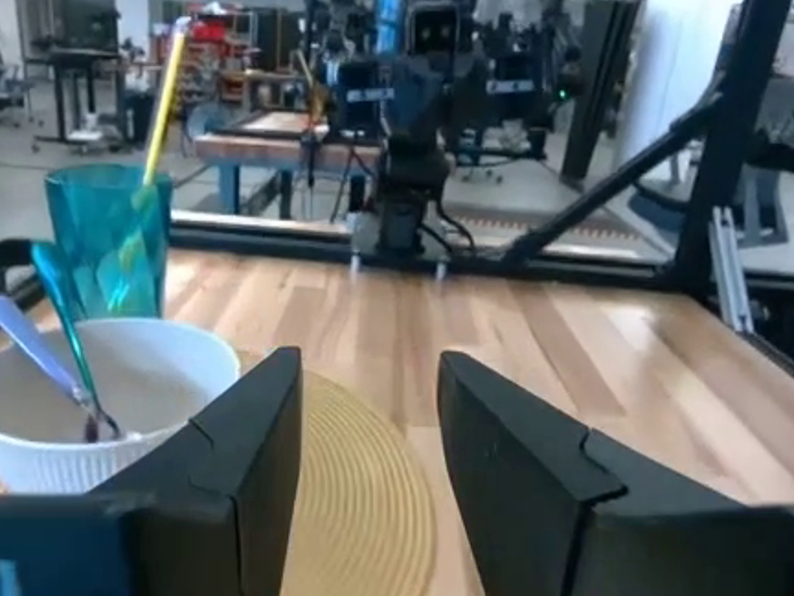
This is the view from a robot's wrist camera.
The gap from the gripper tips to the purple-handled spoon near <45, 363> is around 31.3 centimetres.
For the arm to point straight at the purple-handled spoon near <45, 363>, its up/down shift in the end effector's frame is 11.6 centimetres down.
